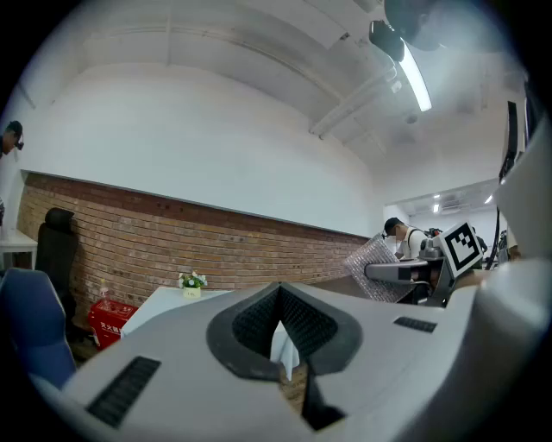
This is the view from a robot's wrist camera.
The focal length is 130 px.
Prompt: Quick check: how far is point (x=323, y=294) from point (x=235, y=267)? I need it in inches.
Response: 43.1

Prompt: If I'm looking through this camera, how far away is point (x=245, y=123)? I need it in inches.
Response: 44.2

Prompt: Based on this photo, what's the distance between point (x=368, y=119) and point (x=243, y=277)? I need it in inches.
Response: 112.3

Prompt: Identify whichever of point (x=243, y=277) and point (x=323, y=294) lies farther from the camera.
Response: point (x=243, y=277)

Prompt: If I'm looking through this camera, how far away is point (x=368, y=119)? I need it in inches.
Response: 60.9

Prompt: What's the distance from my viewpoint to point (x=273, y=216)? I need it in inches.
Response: 45.1

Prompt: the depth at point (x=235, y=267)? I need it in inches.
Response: 41.2

